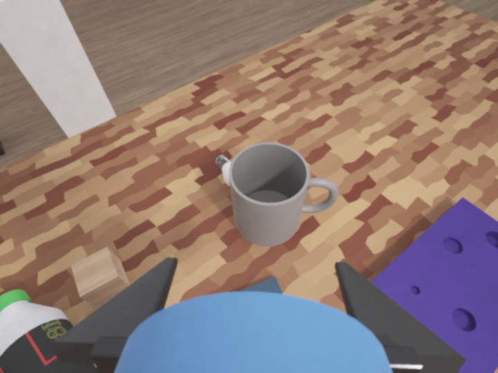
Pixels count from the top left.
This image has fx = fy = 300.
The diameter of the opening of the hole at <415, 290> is 1 centimetre.
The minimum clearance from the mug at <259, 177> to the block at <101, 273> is 13 centimetres.
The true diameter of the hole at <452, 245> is 2 centimetres.
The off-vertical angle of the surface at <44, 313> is 38°.
